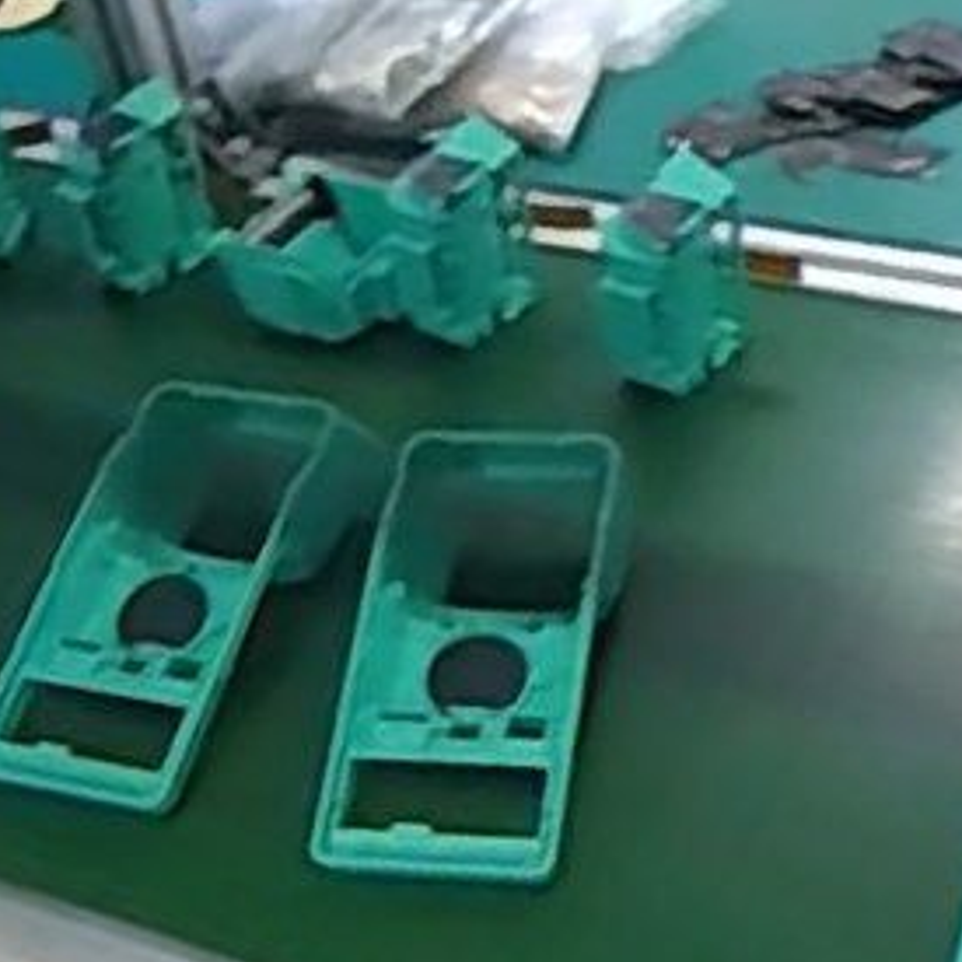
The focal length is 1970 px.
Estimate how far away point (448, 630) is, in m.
0.649
